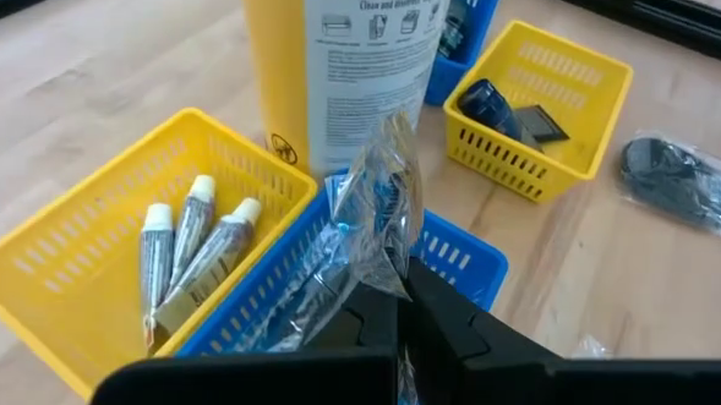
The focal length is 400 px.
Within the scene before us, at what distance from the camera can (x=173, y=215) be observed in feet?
0.916

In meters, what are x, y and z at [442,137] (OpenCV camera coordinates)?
(0.072, -0.057, 0.348)

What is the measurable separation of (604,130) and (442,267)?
0.544 feet

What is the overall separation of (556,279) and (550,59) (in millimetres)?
204

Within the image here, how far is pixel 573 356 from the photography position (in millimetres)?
253

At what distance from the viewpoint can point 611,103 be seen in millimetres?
318

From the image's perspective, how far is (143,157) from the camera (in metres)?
0.247

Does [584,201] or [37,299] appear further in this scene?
[584,201]

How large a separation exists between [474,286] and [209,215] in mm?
175

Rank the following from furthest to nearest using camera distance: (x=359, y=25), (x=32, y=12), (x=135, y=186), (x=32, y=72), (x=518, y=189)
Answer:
(x=32, y=12) → (x=32, y=72) → (x=518, y=189) → (x=135, y=186) → (x=359, y=25)

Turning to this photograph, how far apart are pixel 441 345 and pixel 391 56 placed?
145 mm

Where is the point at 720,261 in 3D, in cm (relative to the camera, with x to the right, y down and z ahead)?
(27.8, 4.5, 30.2)

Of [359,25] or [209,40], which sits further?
[209,40]

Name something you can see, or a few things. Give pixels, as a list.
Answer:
- clear wrap [383,251]

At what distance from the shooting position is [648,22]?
46.6 cm

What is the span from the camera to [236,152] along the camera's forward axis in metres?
0.260

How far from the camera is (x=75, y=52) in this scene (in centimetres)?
36.9

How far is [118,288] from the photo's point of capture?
249 millimetres
